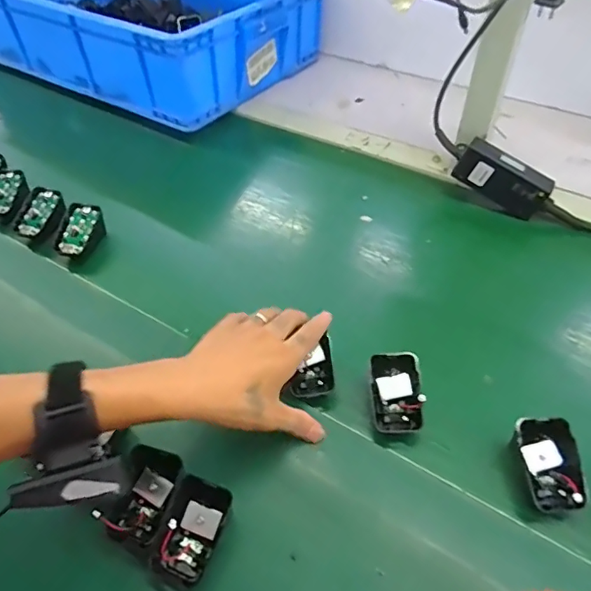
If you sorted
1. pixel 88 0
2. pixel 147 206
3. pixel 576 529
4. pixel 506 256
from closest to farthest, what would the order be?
1. pixel 576 529
2. pixel 506 256
3. pixel 147 206
4. pixel 88 0

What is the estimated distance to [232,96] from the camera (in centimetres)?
80.6

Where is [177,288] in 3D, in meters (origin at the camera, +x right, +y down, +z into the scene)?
(-0.204, -0.013, 0.850)

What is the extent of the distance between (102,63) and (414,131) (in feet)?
1.70

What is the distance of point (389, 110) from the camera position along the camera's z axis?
0.83 metres

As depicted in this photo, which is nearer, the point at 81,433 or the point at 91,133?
the point at 81,433

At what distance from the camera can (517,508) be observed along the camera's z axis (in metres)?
0.41

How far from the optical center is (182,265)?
2.774 ft

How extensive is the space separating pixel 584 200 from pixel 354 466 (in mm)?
500

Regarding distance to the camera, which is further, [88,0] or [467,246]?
[88,0]

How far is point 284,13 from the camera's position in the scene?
82.1 cm

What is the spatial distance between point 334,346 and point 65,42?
661 mm

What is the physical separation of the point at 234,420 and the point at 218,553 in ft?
0.38

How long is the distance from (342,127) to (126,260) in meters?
0.43

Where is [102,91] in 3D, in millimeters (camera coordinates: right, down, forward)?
(-328, -347, 835)

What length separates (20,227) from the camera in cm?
61.3

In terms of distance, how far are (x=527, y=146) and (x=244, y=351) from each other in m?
0.57

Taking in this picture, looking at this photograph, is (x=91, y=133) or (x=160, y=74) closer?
(x=160, y=74)

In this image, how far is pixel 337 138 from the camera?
0.76 meters

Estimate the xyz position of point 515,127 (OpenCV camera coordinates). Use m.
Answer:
(0.336, -0.257, 0.751)

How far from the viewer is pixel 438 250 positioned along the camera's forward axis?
698 millimetres

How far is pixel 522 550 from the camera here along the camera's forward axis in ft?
1.23

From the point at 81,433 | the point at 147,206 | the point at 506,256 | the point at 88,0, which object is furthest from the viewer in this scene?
the point at 88,0
